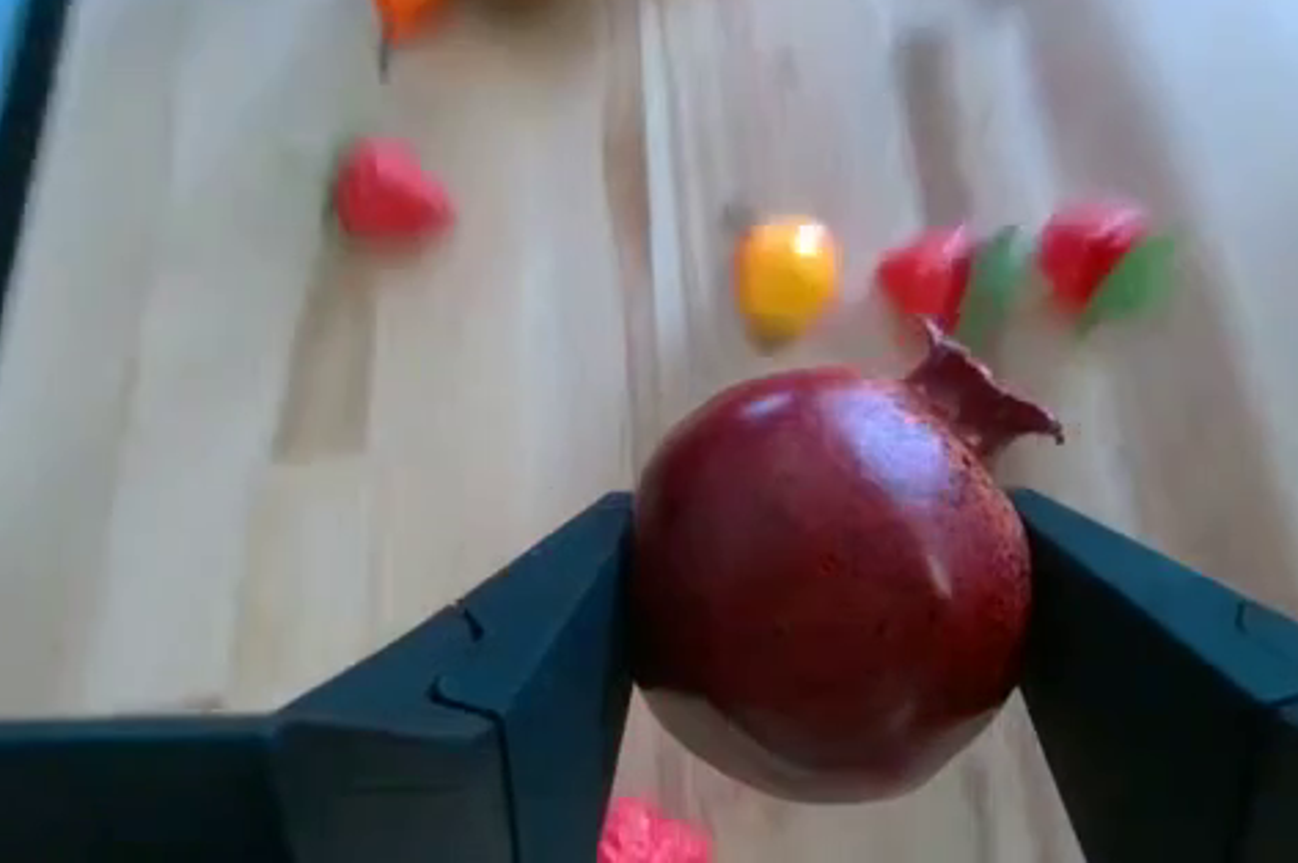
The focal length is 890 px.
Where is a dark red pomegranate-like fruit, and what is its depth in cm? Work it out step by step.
Pixel: (829, 548)
Edges: (789, 795), (864, 378)
Apparent size = √((864 − 789)² + (795 − 378)²) = 424 px
Actual size ≈ 4.2 cm
Depth = focal length × actual size / apparent size = 890 × 4.2 / 424 = 8.8 cm
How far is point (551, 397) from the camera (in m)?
0.279
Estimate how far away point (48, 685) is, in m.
0.261
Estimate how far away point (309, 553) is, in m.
0.268
